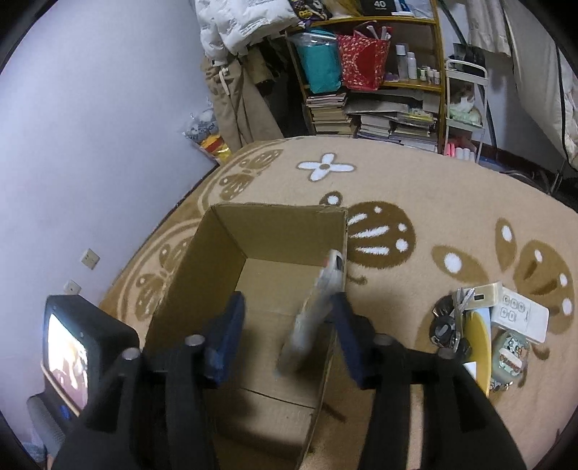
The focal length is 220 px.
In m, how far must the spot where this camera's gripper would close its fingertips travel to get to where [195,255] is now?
0.124

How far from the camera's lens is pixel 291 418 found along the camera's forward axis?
0.578 feet

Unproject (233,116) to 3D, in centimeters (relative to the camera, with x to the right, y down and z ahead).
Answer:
(-27.6, -63.3, 99.0)

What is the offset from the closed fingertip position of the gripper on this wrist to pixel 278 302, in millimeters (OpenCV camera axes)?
(-12, 38, 132)

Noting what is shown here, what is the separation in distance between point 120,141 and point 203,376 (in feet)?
3.970

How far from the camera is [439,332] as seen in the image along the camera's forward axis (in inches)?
7.11

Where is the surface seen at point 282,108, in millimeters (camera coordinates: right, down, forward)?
(-29, -725, 1078)

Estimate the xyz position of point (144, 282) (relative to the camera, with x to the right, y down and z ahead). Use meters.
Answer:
(-0.279, 0.083, 0.365)

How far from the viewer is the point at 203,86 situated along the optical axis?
102.9cm

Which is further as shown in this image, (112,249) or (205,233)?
(112,249)

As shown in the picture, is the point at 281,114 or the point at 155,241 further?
the point at 281,114

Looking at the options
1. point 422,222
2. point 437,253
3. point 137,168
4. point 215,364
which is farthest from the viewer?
point 137,168

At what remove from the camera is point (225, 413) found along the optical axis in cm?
18.9

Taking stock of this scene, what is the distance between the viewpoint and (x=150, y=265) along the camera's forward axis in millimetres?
392

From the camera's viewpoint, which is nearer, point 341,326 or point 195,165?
point 341,326

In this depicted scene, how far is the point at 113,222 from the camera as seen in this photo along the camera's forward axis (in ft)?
2.933

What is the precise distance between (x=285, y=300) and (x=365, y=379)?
203 mm

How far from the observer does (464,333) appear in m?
0.163

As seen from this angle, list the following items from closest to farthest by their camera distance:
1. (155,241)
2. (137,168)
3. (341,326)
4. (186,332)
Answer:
(341,326) → (186,332) → (155,241) → (137,168)

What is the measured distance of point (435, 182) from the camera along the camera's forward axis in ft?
1.027

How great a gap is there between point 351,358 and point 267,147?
0.576 metres

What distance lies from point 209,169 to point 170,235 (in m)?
0.999

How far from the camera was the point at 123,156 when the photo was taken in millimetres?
837

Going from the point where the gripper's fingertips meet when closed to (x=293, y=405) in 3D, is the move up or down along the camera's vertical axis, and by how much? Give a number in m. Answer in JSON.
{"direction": "down", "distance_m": 0.135}

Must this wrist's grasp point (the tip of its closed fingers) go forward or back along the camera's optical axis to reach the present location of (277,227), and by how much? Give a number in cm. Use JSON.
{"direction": "forward", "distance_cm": 10.4}

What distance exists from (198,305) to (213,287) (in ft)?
0.101

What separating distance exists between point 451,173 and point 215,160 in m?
1.200
